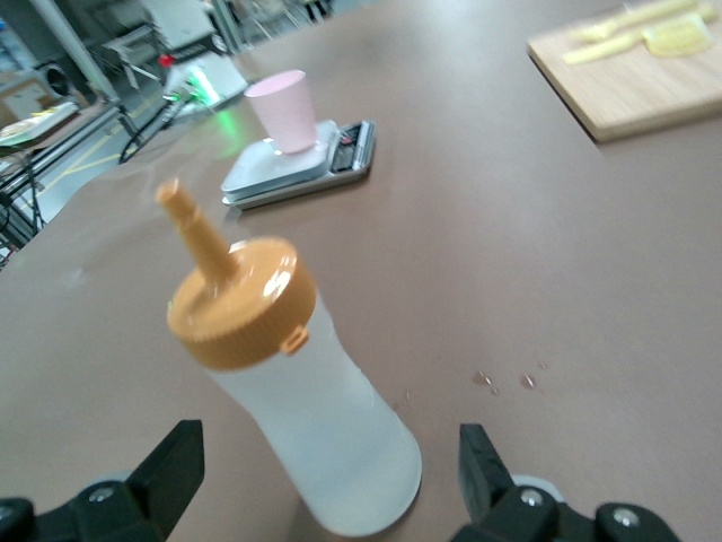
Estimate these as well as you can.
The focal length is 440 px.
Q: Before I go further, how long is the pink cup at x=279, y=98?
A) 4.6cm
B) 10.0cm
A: B
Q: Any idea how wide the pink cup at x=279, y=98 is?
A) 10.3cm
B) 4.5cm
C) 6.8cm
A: C
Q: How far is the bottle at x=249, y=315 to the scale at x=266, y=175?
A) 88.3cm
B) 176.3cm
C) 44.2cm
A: C
